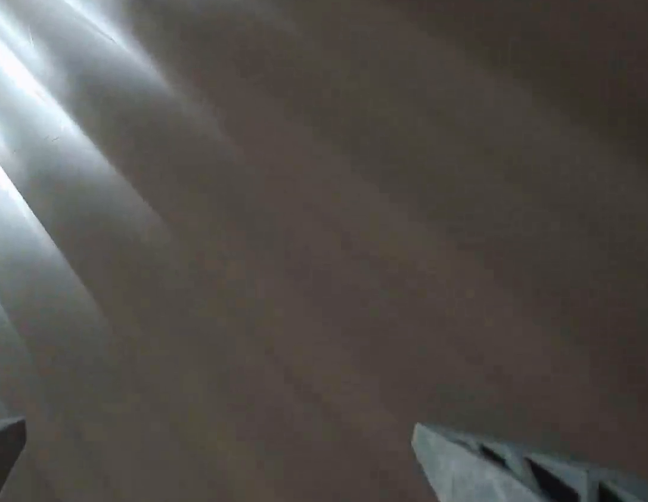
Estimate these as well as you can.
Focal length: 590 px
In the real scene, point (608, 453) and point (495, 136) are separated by 43.2 centimetres, point to point.
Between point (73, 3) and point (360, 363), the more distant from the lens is point (73, 3).
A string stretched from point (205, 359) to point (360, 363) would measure 29.0 centimetres.
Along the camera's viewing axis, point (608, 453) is 73.1 centimetres out.
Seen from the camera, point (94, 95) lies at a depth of 121.1 centimetres.
